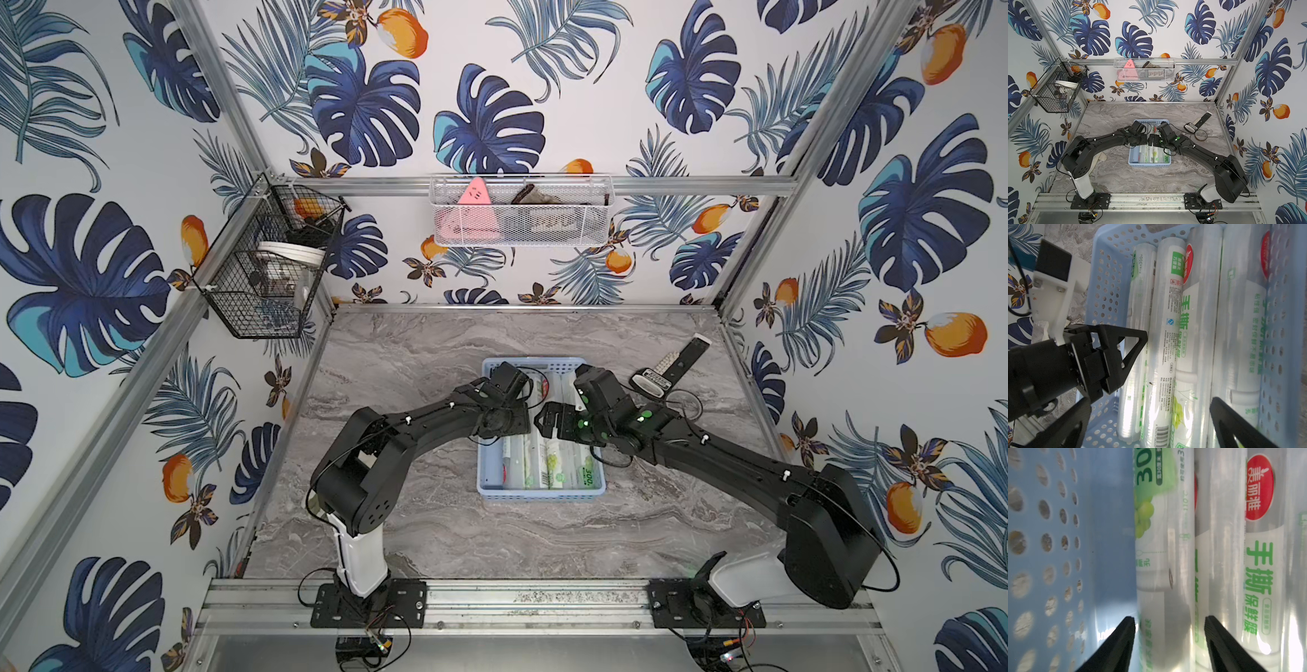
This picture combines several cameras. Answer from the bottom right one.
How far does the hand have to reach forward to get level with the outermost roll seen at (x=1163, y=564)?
~1 cm

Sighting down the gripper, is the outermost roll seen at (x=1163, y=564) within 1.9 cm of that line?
no

